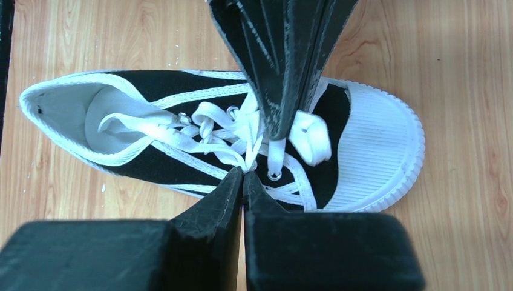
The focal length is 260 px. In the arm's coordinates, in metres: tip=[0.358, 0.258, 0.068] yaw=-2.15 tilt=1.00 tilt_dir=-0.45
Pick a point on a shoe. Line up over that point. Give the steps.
Shoe: at (161, 127)
Where the gripper would land: (261, 174)
Gap right in the image ≈ -0.044 m
Gap up in the image ≈ 0.027 m
Image right, in the arm's axes = (cos(yaw), sin(yaw)) = (cos(-2.15), sin(-2.15)) = (-0.547, -0.837)
Image up, in the arm's axes = (-sin(yaw), cos(yaw)) = (0.837, -0.547)
Move = gap right × image right + gap up × image up = -0.044 × (-0.547, -0.837) + 0.027 × (0.837, -0.547) = (0.047, 0.022) m
New position = tip + move = (0.358, 0.258) + (0.047, 0.022) = (0.405, 0.280) m
Distance to move = √(0.047² + 0.022²) = 0.052 m
Lined up already (within 0.02 m)? 0.052 ≥ 0.02, so no
